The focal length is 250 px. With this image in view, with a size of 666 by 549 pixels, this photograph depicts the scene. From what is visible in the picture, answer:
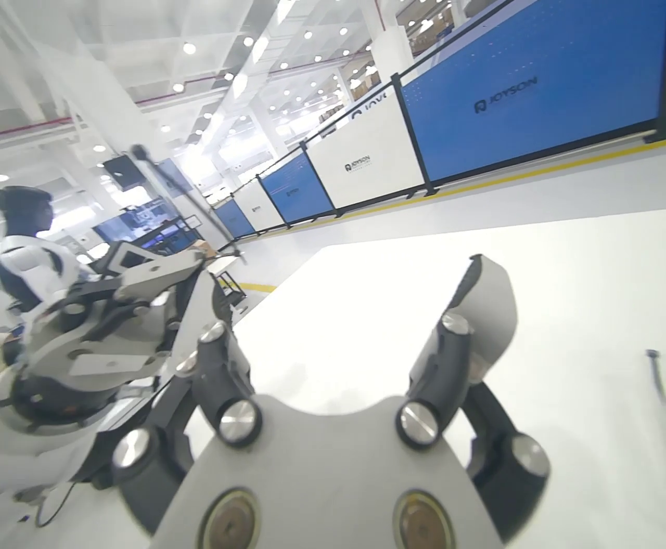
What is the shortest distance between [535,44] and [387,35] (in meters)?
4.475

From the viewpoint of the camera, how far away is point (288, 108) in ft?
17.938

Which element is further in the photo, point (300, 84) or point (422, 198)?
point (300, 84)

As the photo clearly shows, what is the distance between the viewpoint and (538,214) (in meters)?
1.408

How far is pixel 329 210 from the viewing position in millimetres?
3289

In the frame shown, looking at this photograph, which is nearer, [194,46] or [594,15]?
[594,15]

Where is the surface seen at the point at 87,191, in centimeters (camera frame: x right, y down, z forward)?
(-479.1, -138.8, 443.8)

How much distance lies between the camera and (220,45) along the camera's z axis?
474.7 cm

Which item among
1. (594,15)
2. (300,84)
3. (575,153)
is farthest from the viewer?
(300,84)

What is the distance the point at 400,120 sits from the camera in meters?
2.173

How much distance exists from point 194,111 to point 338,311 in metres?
7.087

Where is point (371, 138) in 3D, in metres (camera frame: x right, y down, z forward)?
(0.377, -1.295, 2.416)

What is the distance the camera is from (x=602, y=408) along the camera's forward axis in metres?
0.181

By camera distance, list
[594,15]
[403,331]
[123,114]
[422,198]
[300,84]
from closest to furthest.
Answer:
[403,331], [594,15], [422,198], [123,114], [300,84]

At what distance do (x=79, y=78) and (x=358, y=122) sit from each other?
4784mm

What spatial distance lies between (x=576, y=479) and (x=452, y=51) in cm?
245.7

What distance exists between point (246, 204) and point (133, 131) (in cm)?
249.1

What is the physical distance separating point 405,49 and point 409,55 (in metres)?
0.139

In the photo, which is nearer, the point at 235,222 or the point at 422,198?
the point at 422,198

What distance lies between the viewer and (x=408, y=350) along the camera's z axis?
1.001 feet

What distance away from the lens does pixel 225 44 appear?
4740mm

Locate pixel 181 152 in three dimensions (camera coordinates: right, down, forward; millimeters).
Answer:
(-3726, -2691, 5614)

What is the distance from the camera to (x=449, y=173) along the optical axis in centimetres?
224.0
